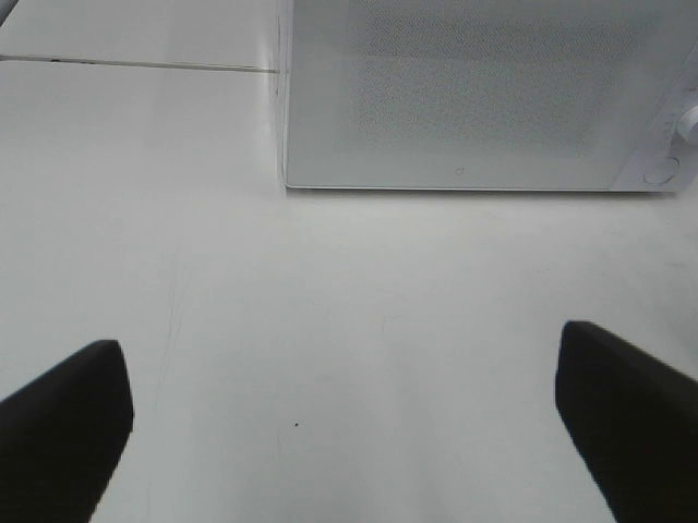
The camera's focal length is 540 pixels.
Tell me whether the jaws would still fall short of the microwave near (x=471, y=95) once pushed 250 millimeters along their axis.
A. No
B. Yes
B.

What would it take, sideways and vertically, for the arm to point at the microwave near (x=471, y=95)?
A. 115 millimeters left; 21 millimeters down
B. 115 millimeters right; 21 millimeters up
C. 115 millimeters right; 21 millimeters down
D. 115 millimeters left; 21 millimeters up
B.

